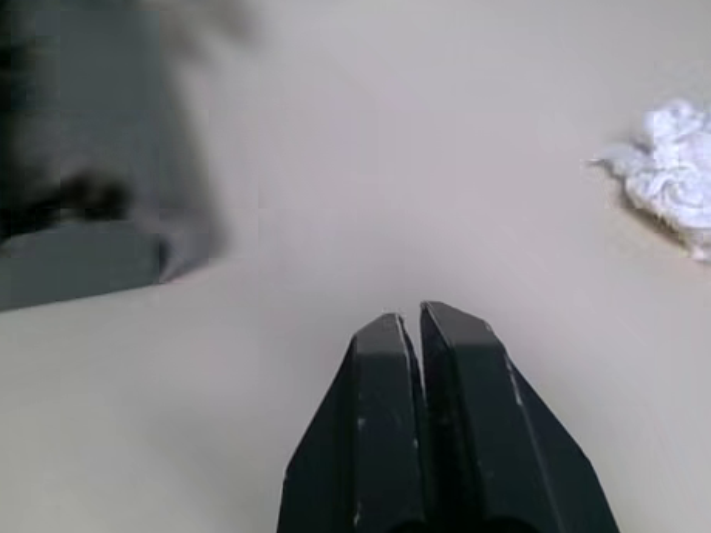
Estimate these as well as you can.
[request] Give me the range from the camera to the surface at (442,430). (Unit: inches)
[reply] 3 in.
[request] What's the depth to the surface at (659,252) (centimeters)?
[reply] 23 cm.
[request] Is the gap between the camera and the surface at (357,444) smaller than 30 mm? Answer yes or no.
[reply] No.
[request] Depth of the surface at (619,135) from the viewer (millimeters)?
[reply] 265 mm.
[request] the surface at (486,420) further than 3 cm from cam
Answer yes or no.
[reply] Yes.
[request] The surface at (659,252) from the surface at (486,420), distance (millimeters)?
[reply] 193 mm.
